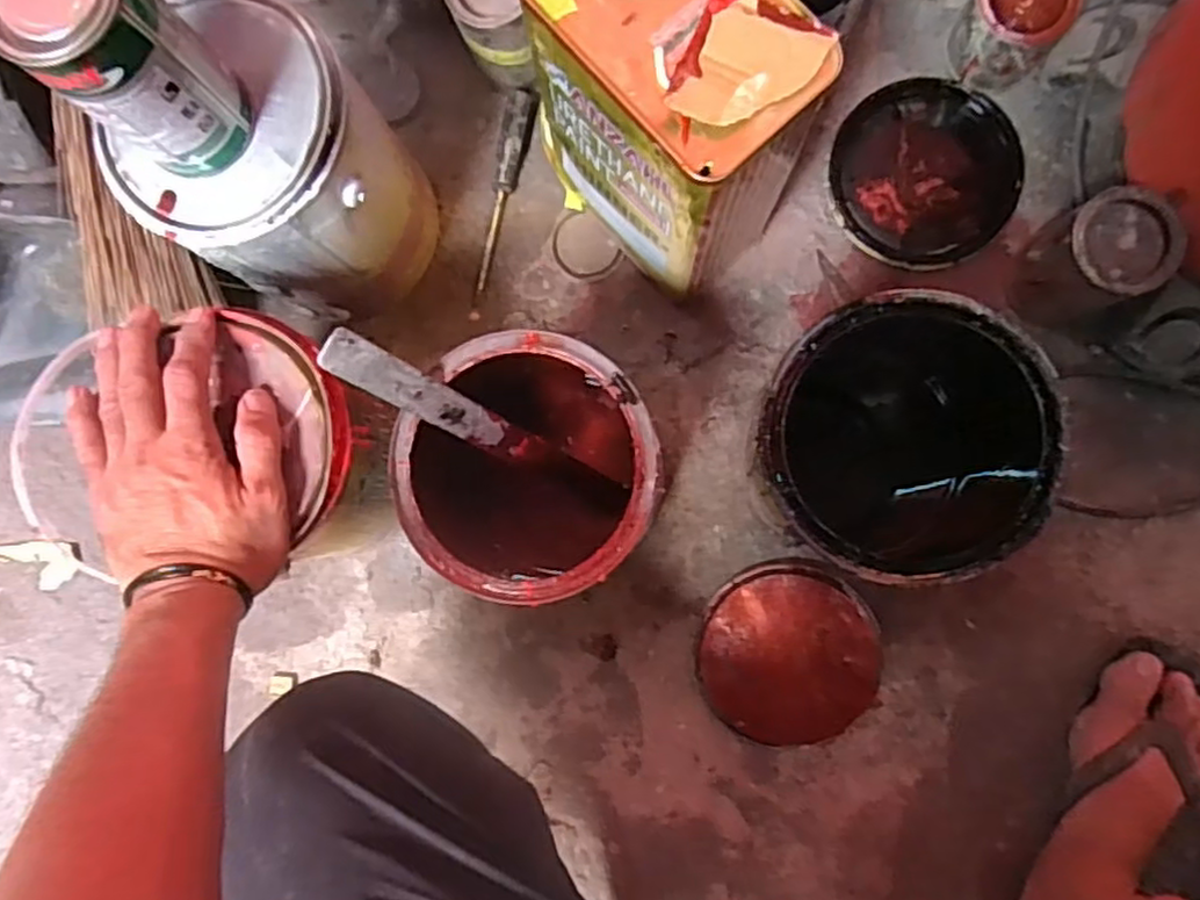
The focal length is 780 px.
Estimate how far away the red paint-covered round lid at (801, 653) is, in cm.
63.8
